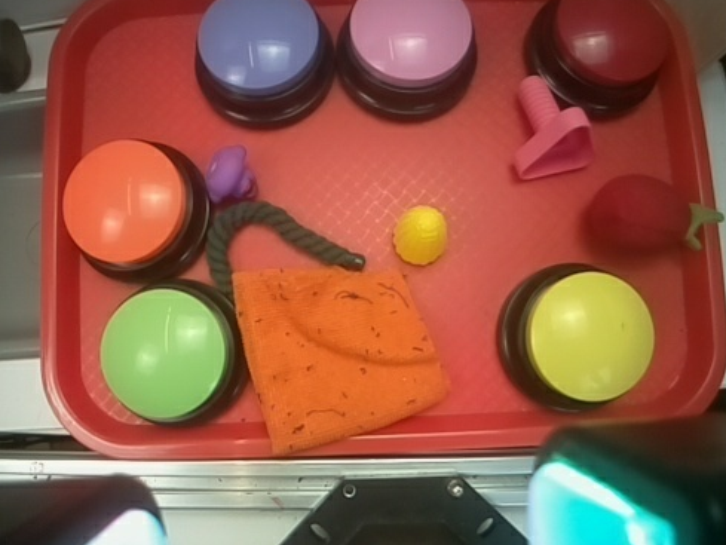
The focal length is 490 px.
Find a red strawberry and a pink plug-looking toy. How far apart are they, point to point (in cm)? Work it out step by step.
Red strawberry: pixel (640, 216), depth ~ 26.5 cm
Pink plug-looking toy: pixel (553, 137), depth ~ 27.4 cm
Difference in the image plane ~ 6.5 cm
Depth difference = 27.4 - 26.5 = 0.9 cm
Distance = sqrt(difference in the image plane**2 + depth difference**2) = sqrt(6.5**2 + 0.9**2) = 6.6 cm
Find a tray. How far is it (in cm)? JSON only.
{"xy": [82, 413], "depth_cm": 28.5}
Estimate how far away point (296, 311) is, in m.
0.27
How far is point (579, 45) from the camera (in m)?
0.28
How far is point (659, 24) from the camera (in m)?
0.28
